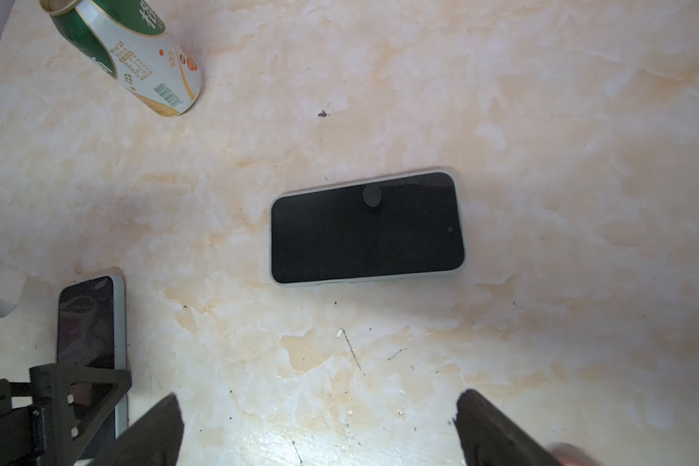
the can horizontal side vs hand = Left.
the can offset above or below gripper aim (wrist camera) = Up 12.8 centimeters.
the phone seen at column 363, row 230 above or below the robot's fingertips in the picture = Above.
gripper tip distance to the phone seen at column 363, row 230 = 14.7 centimeters.
